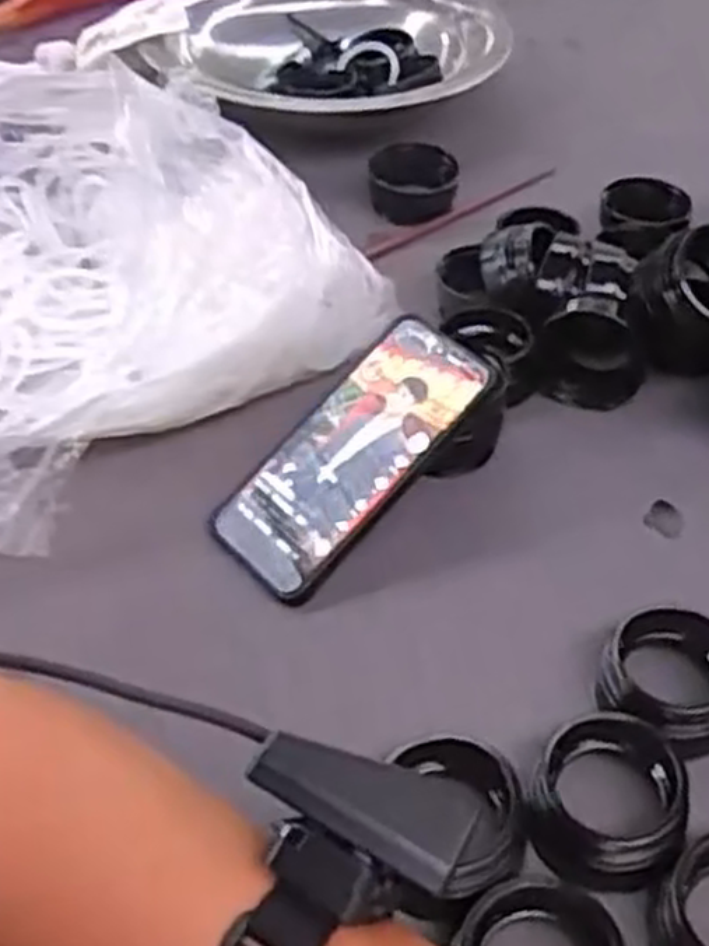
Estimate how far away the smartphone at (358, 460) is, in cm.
55.8
